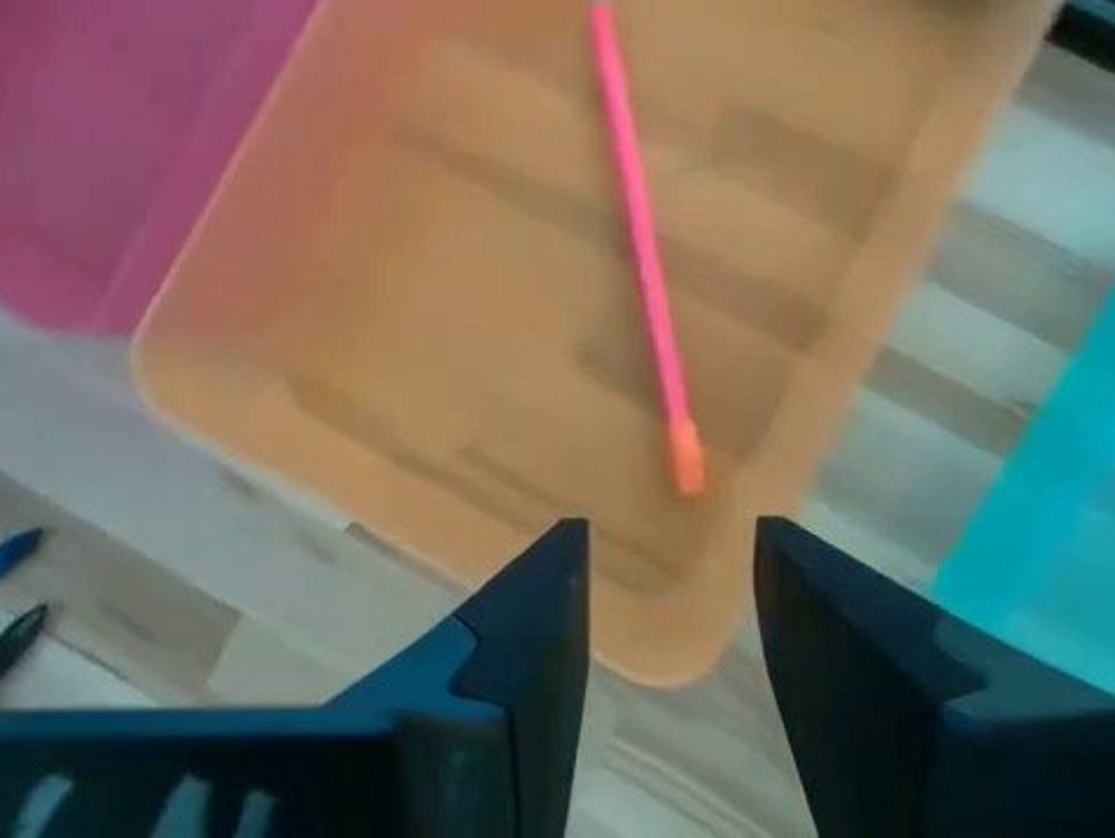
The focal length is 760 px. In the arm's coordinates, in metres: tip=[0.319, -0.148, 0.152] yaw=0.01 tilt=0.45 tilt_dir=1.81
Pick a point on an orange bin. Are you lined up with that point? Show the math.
Orange bin: pixel (409, 348)
Going straight down, the gripper lands at: (686, 508)
Gap right in the image ≈ -0.101 m
Gap up in the image ≈ 0.058 m
Image right, in the arm's axes = (cos(yaw), sin(yaw)) = (cos(0.01), sin(0.01)) = (1.000, 0.010)
Image up, in the arm's axes = (-sin(yaw), cos(yaw)) = (-0.010, 1.000)
Move = gap right × image right + gap up × image up = -0.101 × (1.000, 0.010) + 0.058 × (-0.010, 1.000) = (-0.102, 0.057) m
Goal = tip + move = (0.319, -0.148) + (-0.102, 0.057) = (0.217, -0.091) m
Distance to move = √((-0.102)² + 0.057²) = 0.117 m
Lined up (within 0.02 m)? 0.117 ≥ 0.02, so no
